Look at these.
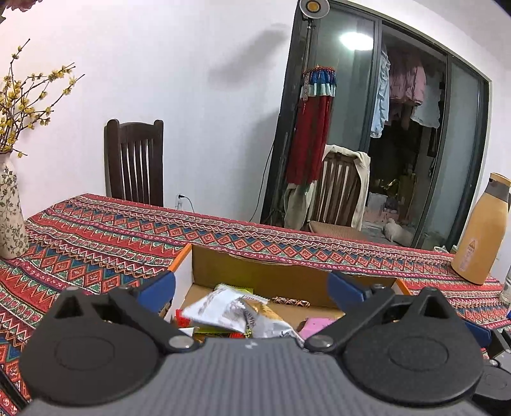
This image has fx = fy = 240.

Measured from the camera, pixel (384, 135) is 3.05 metres away.
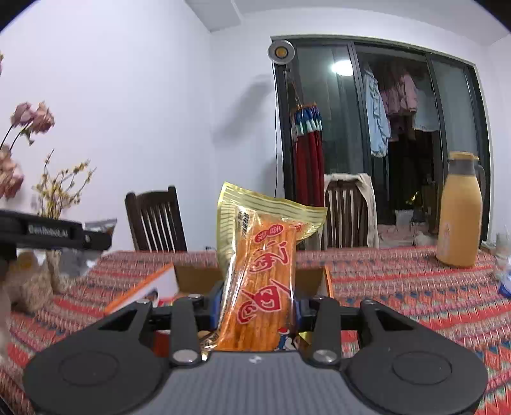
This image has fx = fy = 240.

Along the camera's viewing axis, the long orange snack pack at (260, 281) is 0.13 metres out.
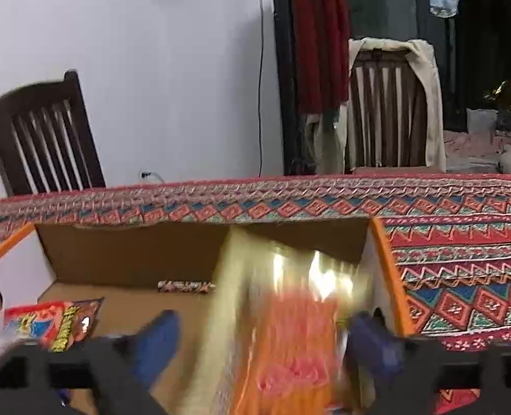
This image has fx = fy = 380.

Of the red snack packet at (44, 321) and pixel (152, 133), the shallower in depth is the red snack packet at (44, 321).
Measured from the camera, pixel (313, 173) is 1.67 metres away.
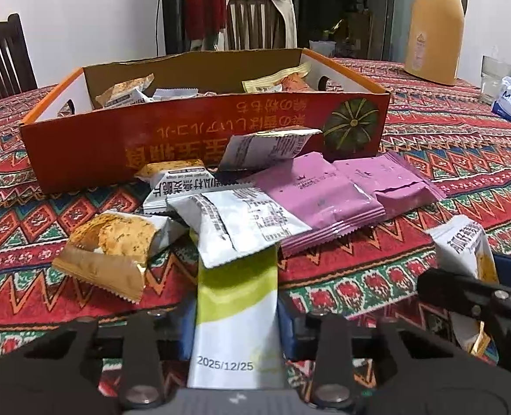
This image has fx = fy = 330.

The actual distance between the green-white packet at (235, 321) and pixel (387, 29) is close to 2.68 metres.
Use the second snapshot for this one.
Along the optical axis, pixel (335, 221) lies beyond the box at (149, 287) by 1.20 metres.
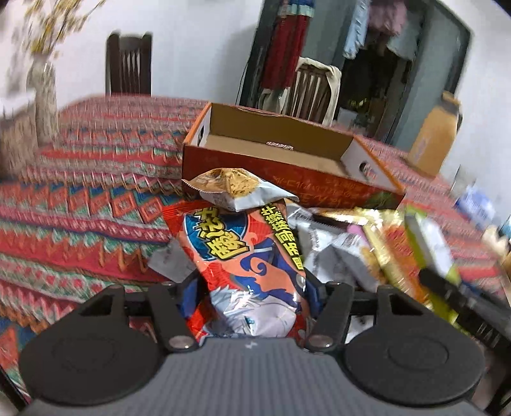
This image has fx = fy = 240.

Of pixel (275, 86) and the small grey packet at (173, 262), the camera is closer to the small grey packet at (173, 262).
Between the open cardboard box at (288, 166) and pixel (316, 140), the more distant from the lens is pixel (316, 140).
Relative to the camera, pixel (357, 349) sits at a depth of 0.05 metres.
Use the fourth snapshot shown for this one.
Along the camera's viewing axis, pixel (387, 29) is 2.13 metres out.
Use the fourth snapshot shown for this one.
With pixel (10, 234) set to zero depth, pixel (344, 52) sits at 3.38 metres.
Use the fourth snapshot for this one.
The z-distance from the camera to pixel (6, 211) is 0.23 metres.
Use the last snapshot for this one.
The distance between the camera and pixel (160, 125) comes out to 0.47 metres.
